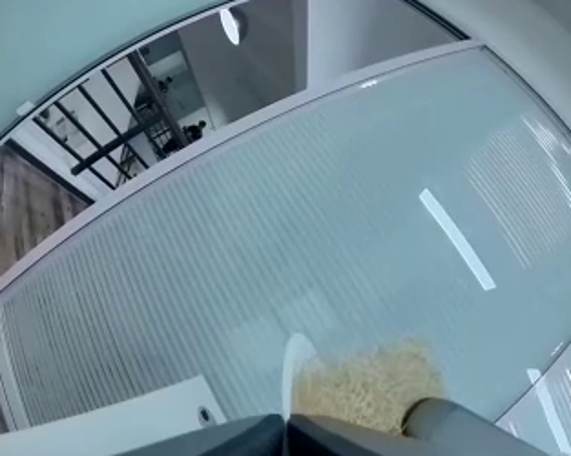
The camera depth at the point at (x=115, y=227) is 74 cm.
Measured from the camera, the point at (x=53, y=296) is 67 cm away.
Looking at the point at (x=256, y=163) and the point at (x=449, y=298), the camera sits closer to the point at (x=449, y=298).
Taking depth into account, the point at (x=53, y=296) and the point at (x=256, y=163) are 74 cm apart.
Straight-line distance, the point at (x=99, y=365) to the point at (x=115, y=227): 40 cm.
Taking depth into account, the point at (x=449, y=298) and the point at (x=316, y=194) are 44 cm apart.
The distance between the lens and the point at (x=316, y=194) is 75 cm.
The depth of the point at (x=99, y=365) is 59 cm.
